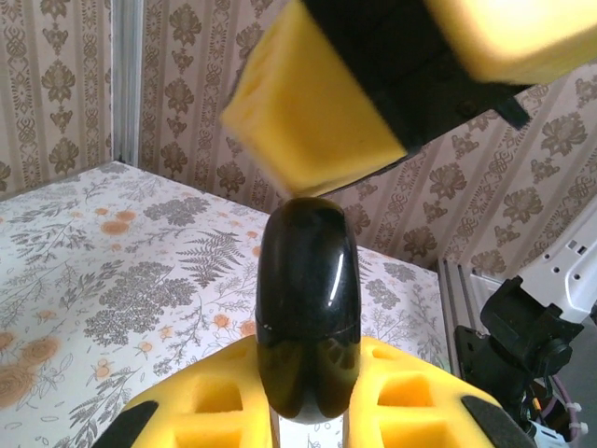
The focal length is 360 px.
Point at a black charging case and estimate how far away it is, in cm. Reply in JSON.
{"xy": [309, 308], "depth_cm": 6.1}
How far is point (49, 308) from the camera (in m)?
0.408
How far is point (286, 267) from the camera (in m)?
0.065
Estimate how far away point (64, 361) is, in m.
0.357
